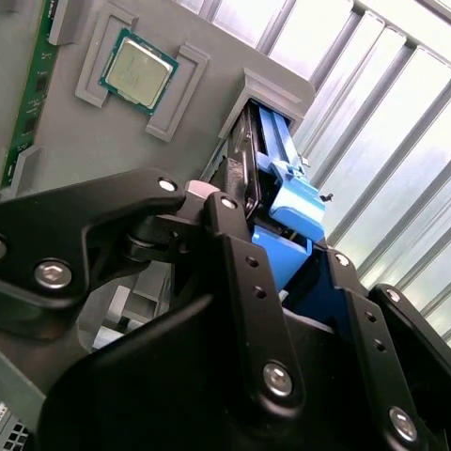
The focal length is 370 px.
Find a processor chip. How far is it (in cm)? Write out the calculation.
Location: (137, 74)
Endpoints: (111, 55), (166, 88)
Size in the image = sqrt((166 - 111)^2 + (88 - 55)^2) = 64 px
True size ≈ 3.6 cm
Depth = focal length * true size / size in the image = 370 * 3.6 / 64 = 20.8 cm
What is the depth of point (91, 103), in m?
0.234
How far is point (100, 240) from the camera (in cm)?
9.2
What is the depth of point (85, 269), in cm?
7.1
